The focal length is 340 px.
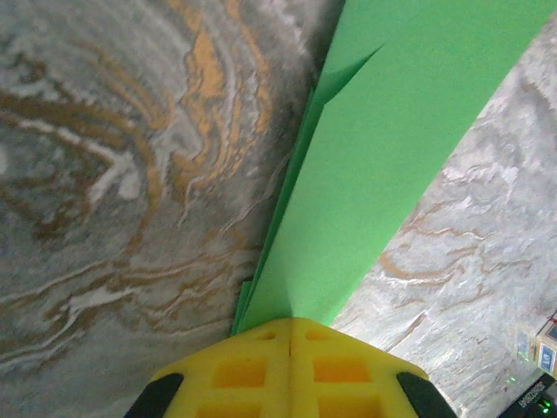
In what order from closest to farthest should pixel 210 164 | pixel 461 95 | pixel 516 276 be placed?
pixel 210 164
pixel 461 95
pixel 516 276

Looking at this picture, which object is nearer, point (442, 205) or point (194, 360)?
point (194, 360)

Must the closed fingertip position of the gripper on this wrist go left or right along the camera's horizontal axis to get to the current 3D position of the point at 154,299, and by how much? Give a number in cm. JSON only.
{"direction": "left", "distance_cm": 2.7}

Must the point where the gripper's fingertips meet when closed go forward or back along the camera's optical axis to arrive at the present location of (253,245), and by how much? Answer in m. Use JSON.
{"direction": "back", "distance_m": 0.017}

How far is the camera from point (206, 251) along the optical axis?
70 millimetres

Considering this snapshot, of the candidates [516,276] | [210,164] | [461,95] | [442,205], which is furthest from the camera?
[516,276]

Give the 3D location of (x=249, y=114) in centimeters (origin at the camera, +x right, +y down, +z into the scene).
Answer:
(-0.6, -1.8, 6.4)

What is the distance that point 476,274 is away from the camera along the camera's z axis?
0.498ft

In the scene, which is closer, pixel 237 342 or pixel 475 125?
pixel 237 342

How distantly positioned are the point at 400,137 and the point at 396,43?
0.021 m

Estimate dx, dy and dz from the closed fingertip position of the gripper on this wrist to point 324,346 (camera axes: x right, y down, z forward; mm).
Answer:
(8, -6, -20)

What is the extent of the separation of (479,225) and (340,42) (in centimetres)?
10.2

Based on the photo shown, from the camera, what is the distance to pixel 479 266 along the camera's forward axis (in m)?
0.149

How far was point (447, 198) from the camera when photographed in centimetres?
11.3

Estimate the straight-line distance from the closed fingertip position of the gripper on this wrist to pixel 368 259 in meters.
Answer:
0.031

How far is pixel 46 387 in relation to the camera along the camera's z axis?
6.3 cm

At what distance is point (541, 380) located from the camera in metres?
0.346

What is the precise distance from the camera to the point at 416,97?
0.079 m

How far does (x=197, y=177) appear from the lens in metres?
0.063

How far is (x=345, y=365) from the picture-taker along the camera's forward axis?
2.76 inches

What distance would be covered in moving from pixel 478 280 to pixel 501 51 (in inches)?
4.18

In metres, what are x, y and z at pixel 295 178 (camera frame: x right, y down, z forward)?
(0.003, -0.007, 0.073)

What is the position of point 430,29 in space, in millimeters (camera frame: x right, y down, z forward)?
(32, -39, 73)

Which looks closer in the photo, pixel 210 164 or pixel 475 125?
pixel 210 164

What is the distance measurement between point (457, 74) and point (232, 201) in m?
0.063
